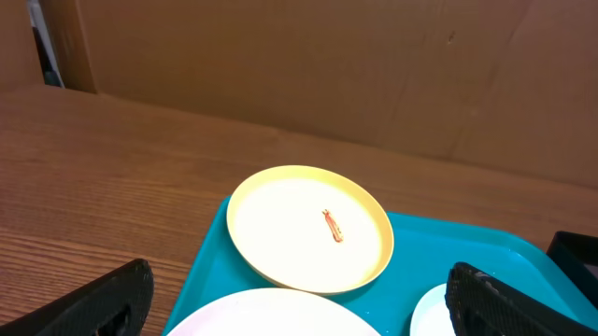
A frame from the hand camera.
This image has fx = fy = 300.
How far left or right should I steer the arm to line up with the yellow-green plate at [310, 226] (mm)? Count right as positive. -> 13
